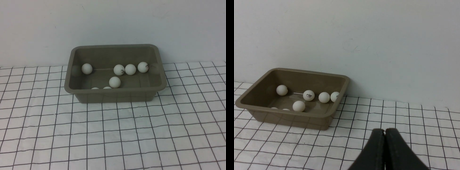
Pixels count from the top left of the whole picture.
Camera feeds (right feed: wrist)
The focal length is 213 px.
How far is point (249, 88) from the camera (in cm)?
70.1
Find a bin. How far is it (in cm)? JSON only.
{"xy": [311, 80], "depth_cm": 79.4}
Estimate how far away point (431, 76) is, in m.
0.722
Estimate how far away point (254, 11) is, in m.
0.687
